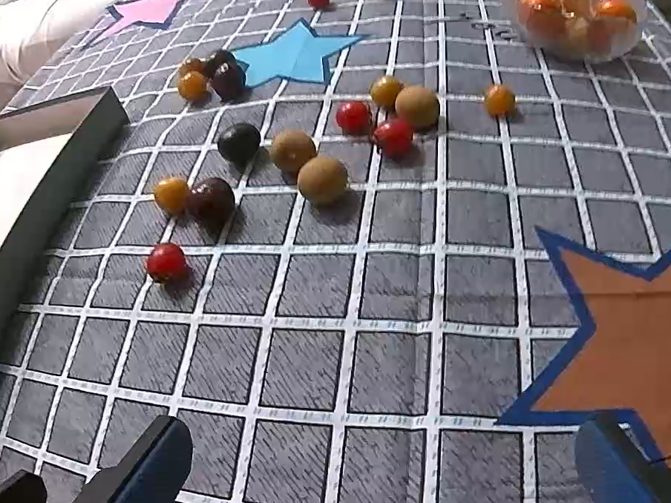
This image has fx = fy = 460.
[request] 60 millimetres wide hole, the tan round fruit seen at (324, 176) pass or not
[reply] yes
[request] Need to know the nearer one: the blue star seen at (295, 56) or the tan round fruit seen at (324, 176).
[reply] the tan round fruit
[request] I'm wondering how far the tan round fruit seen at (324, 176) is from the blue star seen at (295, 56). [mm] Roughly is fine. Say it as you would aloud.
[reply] one hundred seventy-five millimetres
